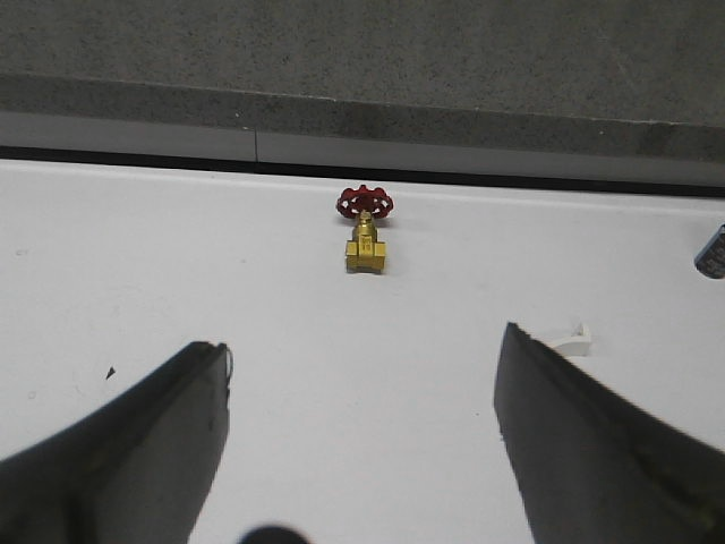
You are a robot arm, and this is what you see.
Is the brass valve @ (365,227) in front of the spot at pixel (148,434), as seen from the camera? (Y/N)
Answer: N
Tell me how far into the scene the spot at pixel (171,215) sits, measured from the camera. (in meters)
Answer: ~0.515 meters
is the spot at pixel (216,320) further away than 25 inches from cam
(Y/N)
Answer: N
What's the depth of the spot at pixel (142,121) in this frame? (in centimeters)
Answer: ~51.8 centimeters
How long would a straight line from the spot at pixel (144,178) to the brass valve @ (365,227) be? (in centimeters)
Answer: ~22.7 centimeters
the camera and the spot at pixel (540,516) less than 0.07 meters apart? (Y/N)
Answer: N
